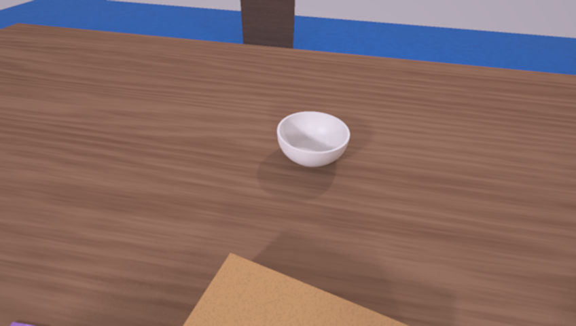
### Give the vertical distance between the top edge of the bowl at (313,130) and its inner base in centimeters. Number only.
3.4

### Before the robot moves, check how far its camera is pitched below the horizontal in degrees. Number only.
41

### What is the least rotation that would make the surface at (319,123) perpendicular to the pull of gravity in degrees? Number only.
74

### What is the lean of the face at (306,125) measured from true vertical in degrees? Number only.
23

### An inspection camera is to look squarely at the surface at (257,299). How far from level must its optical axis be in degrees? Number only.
90

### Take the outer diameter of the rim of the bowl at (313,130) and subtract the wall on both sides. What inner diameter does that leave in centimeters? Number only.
8.4

